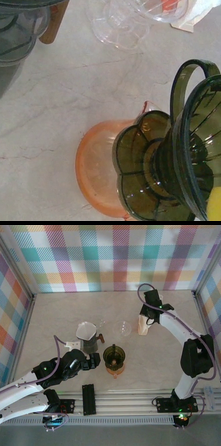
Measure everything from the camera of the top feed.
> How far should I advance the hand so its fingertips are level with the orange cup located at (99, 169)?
16 cm.
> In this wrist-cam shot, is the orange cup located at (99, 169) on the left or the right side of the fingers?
Right.
